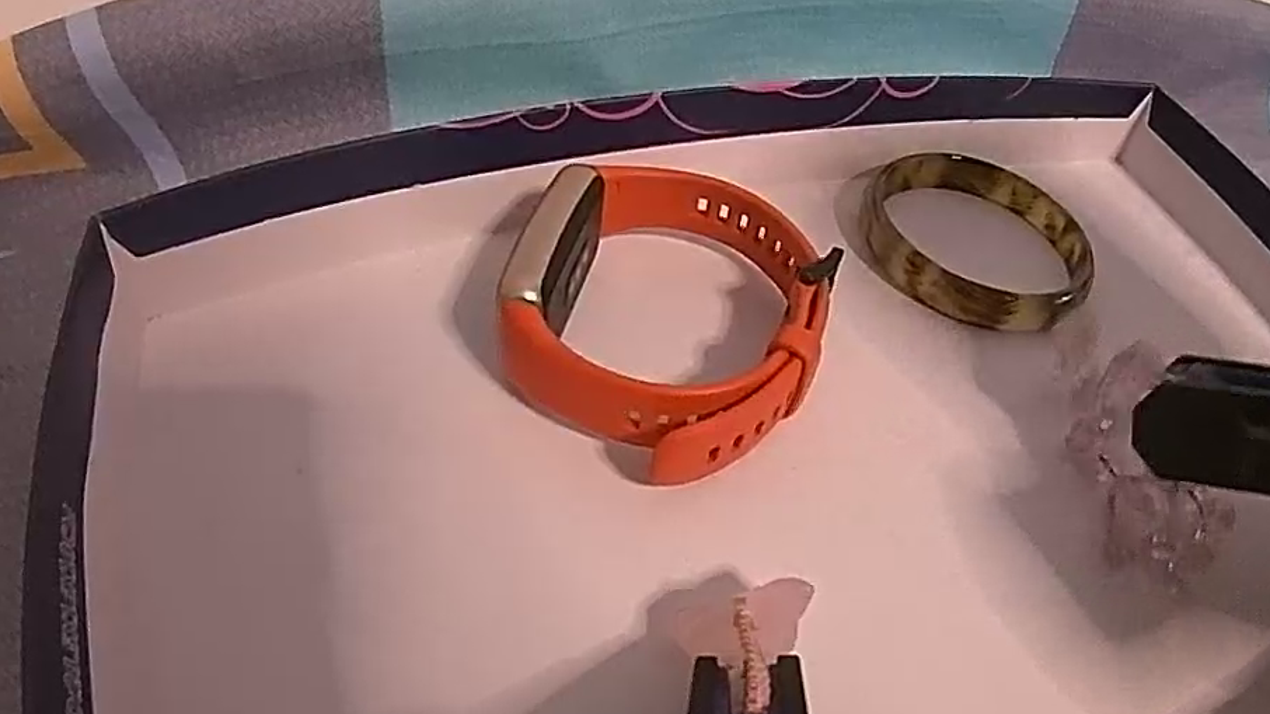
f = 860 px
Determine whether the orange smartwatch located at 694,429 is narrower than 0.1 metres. yes
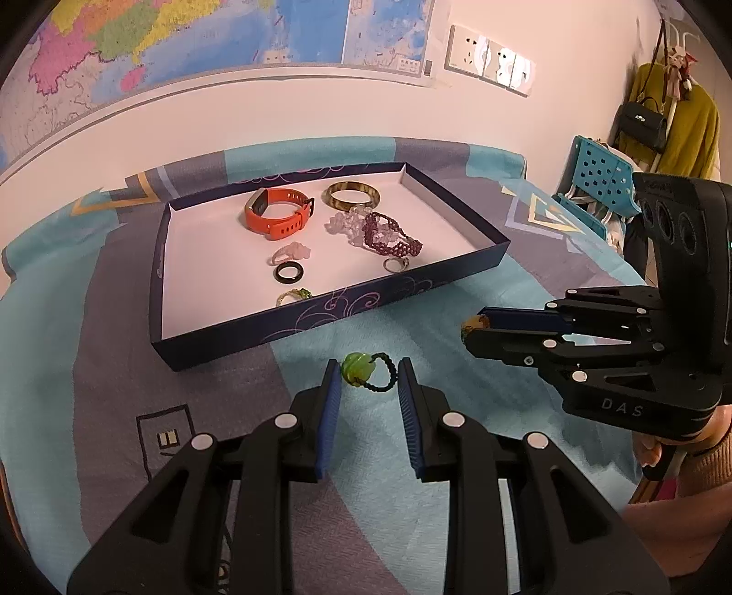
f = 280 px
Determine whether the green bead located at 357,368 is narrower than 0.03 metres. yes
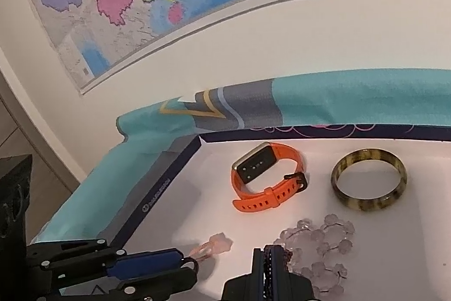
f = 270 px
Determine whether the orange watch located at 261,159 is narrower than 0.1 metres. yes
